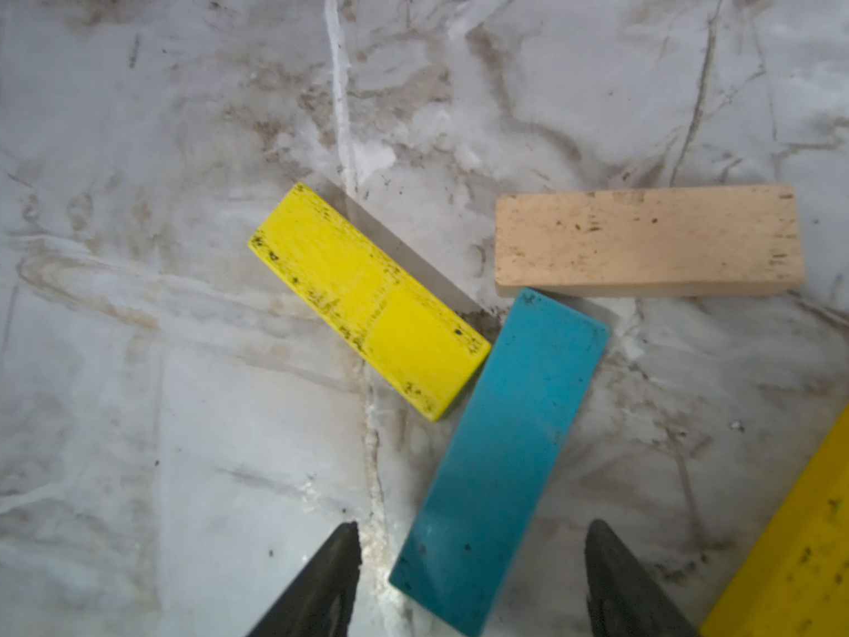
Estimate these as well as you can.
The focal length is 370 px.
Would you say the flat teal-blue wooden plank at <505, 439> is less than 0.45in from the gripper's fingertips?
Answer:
No
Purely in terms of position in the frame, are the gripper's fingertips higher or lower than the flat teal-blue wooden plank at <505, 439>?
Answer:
Lower
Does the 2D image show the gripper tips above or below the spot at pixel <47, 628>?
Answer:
Above
